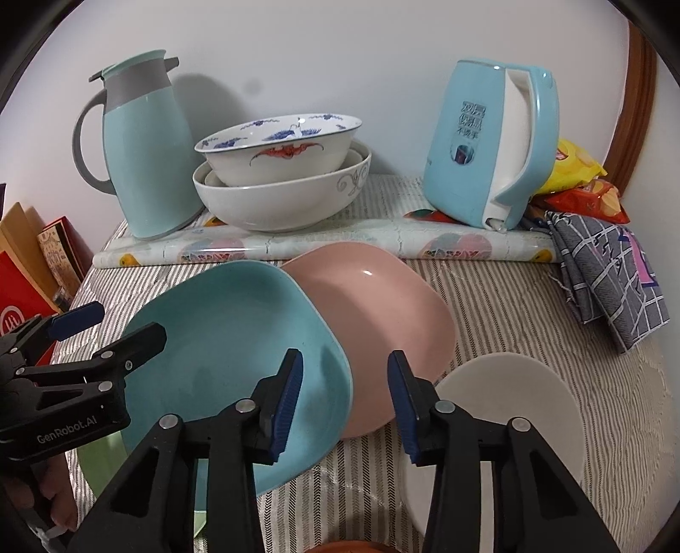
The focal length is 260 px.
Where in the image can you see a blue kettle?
(489, 145)

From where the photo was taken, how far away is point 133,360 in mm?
98

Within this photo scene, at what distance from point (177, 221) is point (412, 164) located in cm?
35.0

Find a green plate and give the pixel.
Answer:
[100, 462]

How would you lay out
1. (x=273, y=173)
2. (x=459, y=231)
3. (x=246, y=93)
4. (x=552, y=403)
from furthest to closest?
(x=246, y=93) → (x=459, y=231) → (x=273, y=173) → (x=552, y=403)

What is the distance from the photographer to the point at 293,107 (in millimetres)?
292

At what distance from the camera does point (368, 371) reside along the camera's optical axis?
7.30 inches

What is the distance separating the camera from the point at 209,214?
306 millimetres

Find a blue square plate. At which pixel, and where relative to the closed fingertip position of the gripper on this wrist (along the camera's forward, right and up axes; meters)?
(230,340), offset (0.036, -0.080, 0.001)

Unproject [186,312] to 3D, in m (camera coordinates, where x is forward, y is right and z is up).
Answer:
(0.161, -0.113, -0.017)

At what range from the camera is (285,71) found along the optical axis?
25.0 cm

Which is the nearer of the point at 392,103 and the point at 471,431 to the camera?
the point at 471,431

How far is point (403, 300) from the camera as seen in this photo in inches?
8.34

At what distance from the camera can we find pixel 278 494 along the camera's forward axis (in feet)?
0.42

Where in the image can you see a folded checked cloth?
[608,277]

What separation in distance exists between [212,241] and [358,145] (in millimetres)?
196

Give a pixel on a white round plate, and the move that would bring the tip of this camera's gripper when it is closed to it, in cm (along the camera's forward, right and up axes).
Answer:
(506,409), offset (0.9, 10.7, -4.4)

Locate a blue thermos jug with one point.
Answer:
(145, 149)

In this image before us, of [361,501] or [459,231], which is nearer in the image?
[361,501]

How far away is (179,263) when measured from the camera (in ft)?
0.81

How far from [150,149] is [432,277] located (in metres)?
0.34

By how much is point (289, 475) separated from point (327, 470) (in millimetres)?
57

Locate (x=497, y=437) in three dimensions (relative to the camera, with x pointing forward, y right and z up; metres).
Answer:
(0.063, 0.048, -0.047)
